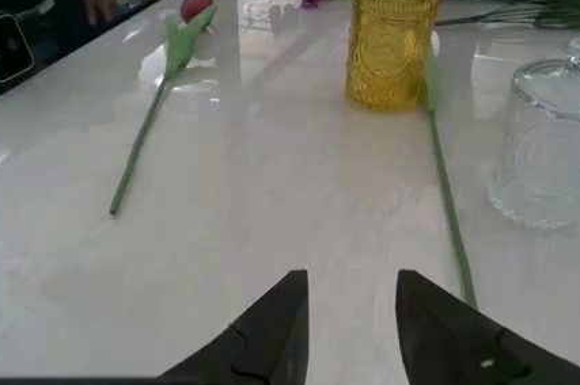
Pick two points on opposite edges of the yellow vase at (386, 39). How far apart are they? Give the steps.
Real size ≈ 6.0 cm
Endpoints: (351, 35), (429, 44)
Size in the image = √((429 − 351)² + (44 − 35)²) = 79 px
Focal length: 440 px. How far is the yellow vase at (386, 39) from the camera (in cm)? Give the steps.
Distance = focal length × real size ÷ size in the image = 440 × 6.0 ÷ 79 = 33.4 cm
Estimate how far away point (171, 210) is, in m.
0.255
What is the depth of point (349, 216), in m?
0.260
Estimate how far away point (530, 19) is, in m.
0.518
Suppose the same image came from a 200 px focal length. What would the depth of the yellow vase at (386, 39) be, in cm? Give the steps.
Distance = focal length × real size ÷ size in the image = 200 × 6.0 ÷ 79 = 15.2 cm
